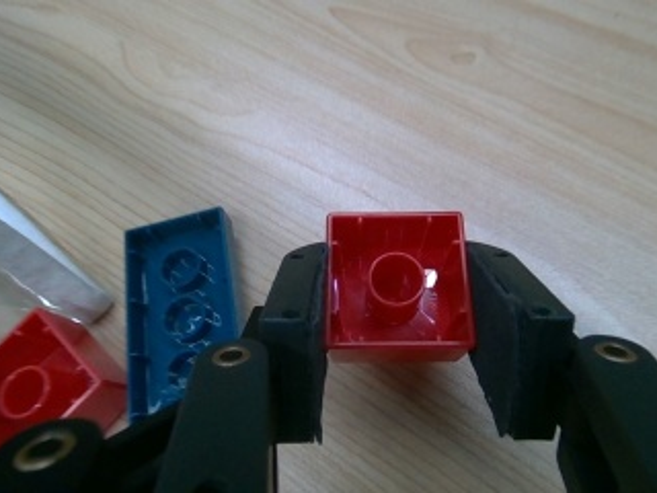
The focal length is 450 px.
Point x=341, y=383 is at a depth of 127 millimeters.
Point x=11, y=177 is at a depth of 177 millimeters.
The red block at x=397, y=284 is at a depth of 103 millimeters.
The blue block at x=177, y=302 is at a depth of 132 millimeters.
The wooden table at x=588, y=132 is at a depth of 147 millimeters.
